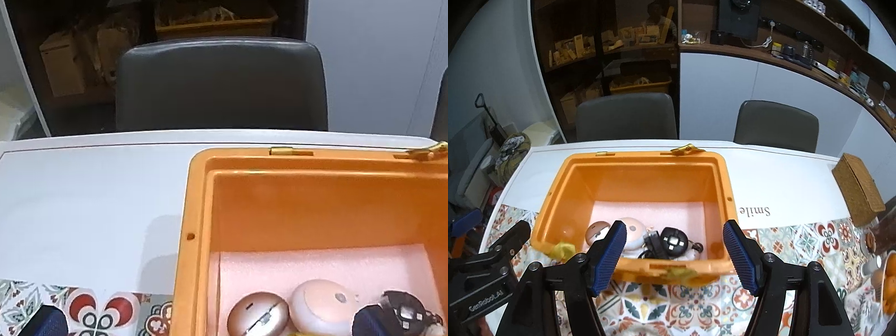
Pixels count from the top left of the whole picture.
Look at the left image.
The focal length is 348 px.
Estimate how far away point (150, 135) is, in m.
0.563
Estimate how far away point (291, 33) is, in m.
0.873
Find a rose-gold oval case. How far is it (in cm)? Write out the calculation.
Location: (258, 319)
Endpoints: (230, 335), (287, 303)
Span in the image = sqrt((287 - 230)**2 + (335 - 303)**2) = 65 px
Physical span ~ 6.1 cm
Distance = focal length * physical span / span in the image = 348 * 6.1 / 65 = 32.7 cm
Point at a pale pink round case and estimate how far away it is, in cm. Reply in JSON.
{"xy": [321, 305], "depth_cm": 29.3}
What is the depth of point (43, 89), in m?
1.041
